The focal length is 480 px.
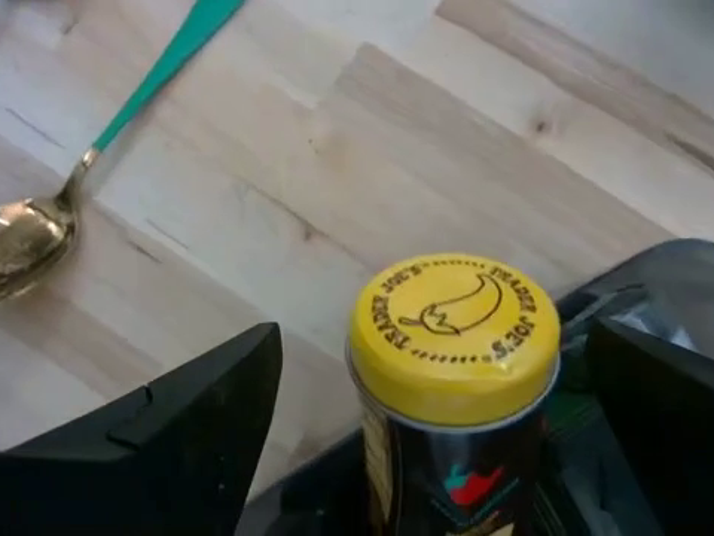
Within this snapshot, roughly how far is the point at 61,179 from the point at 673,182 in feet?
0.941

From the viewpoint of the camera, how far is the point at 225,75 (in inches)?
9.33

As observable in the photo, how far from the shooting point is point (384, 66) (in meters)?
0.231

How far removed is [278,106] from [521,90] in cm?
11.5

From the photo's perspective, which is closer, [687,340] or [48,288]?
[687,340]

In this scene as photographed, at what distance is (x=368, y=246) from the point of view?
0.224m

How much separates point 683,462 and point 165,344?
0.680 feet

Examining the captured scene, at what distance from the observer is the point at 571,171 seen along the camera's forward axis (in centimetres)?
21.8

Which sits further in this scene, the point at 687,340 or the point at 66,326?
the point at 66,326

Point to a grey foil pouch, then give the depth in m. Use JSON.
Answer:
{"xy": [701, 320], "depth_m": 0.154}

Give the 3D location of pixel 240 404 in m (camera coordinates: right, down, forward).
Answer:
(-0.020, 0.024, 0.086)

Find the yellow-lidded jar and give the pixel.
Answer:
(448, 335)

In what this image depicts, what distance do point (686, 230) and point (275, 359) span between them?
204 millimetres

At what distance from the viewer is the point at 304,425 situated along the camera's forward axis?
219 mm

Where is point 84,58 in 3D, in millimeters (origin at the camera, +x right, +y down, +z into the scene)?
(-130, -100, 244)

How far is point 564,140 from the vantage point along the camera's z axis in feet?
0.722

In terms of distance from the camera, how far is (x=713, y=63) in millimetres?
217

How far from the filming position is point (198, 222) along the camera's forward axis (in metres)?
0.232
